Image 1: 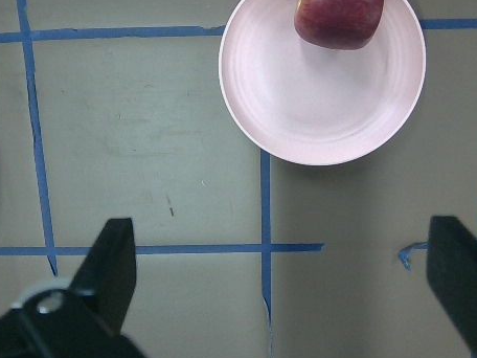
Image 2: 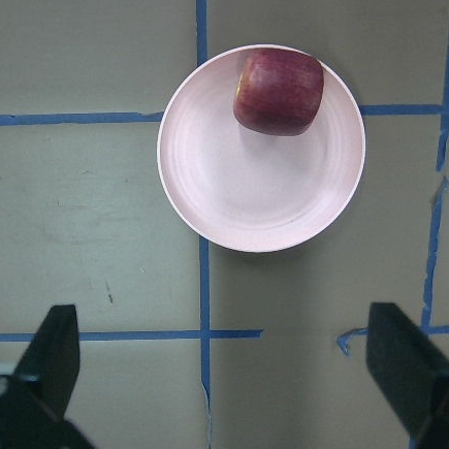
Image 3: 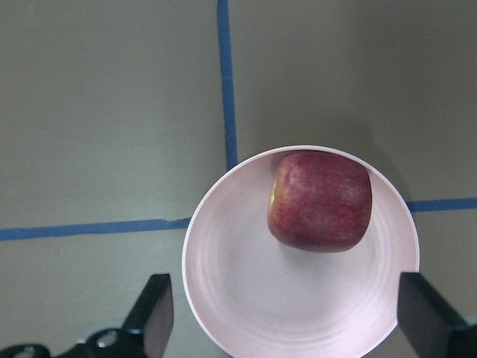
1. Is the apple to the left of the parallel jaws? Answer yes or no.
no
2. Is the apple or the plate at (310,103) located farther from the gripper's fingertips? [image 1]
the plate
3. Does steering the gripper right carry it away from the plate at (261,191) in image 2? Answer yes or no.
no
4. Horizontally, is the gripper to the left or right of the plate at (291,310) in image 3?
left
